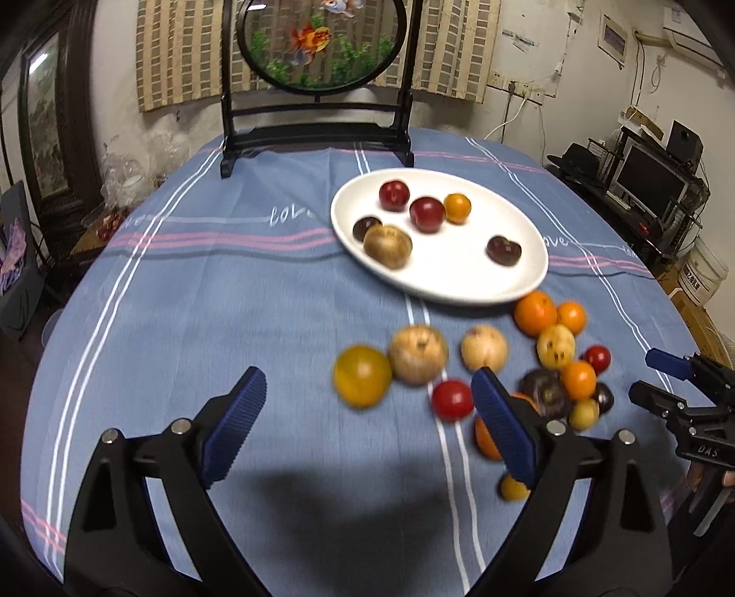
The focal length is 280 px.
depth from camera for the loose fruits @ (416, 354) approx. 18.2cm
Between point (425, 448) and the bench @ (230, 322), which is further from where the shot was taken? the bench @ (230, 322)
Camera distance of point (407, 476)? approx. 14.7cm
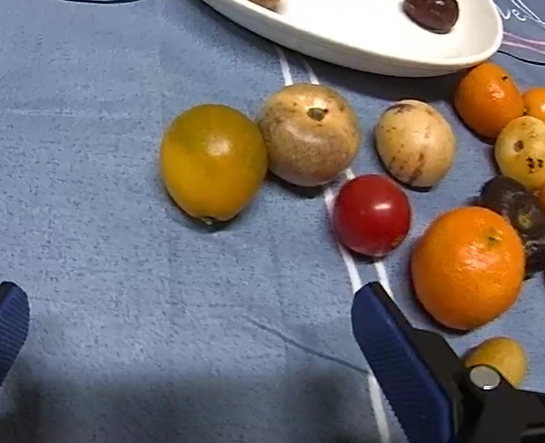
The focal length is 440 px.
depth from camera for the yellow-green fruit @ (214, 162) approx. 14.1cm
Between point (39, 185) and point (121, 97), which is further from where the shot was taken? point (121, 97)
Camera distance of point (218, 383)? approx. 13.1cm
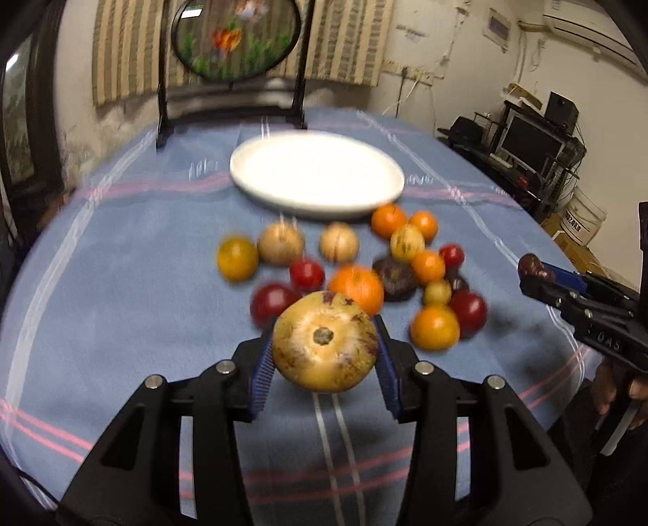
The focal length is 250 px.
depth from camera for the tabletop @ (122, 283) approx. 18.2cm
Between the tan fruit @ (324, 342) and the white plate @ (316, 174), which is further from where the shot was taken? the white plate
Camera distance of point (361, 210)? approx. 27.6cm
